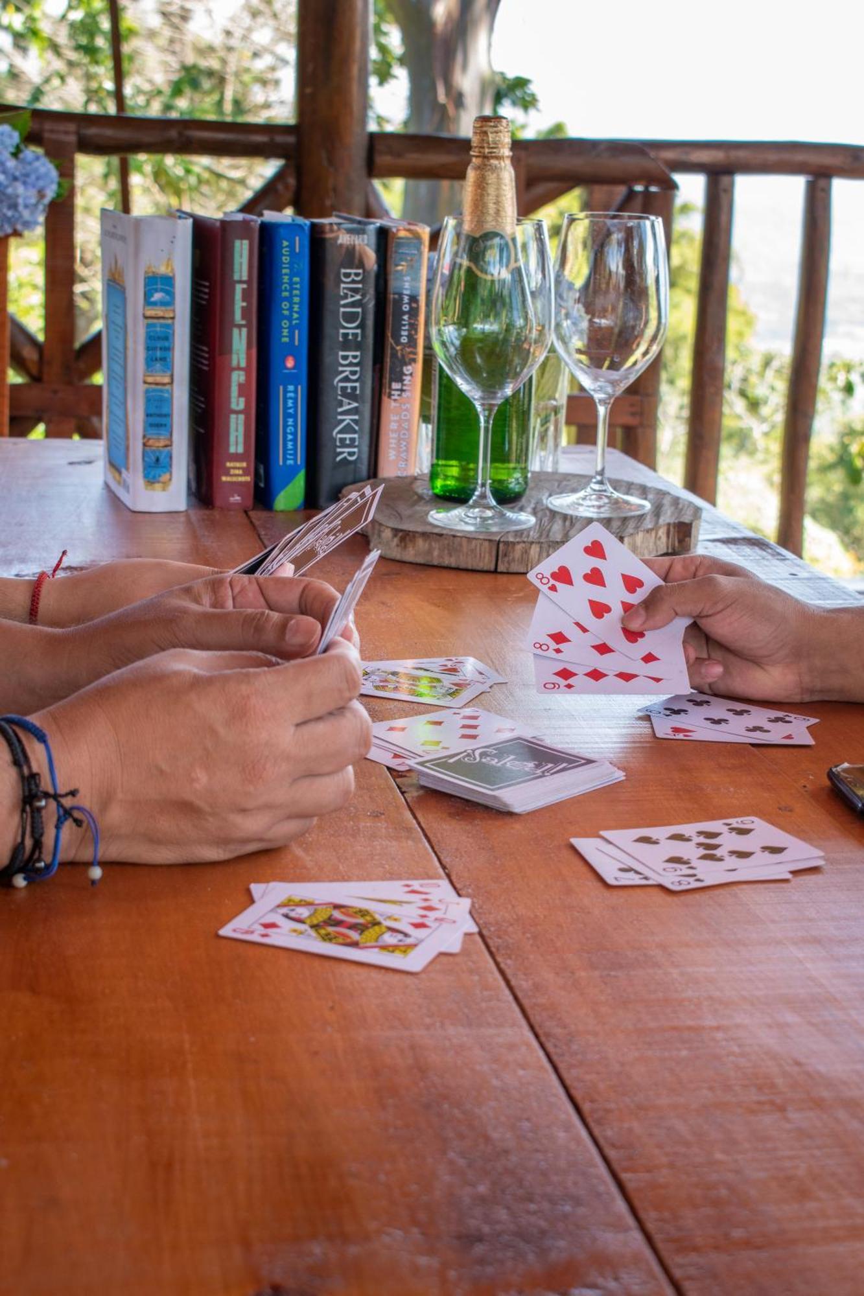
Before I do anything, I need to know how wide the wine glass seen at (489, 338) is. (in centimetres) No need to be exact. 9cm, roughly.
What is the true length of the hardcover book seen at (147, 359), not its size in pixels? (in centimetres) No need to be exact. It comes to about 24cm.
The wooden beam seen at (805, 363) is how far from the camera? (in centimetres) No need to be exact. Looks like 315cm.
Which has the bigger maximum extent, the wooden slab coaster or the wine glass seen at (489, 338)? Going with the wooden slab coaster.
